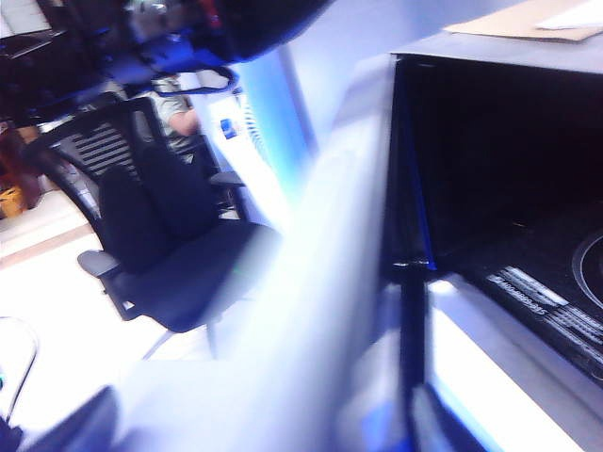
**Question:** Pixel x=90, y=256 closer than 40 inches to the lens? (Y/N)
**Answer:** N

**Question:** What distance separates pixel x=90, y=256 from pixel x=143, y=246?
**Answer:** 6.7 inches

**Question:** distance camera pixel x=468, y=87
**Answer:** 11.7 inches

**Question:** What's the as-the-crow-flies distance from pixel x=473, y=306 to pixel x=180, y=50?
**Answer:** 13.2 inches

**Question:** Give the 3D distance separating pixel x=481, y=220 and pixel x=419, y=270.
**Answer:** 3.2 inches

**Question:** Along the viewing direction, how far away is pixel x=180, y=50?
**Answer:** 9.5 inches

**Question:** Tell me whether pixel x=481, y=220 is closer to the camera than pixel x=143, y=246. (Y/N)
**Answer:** Y

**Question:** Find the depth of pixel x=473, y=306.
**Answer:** 16.2 inches

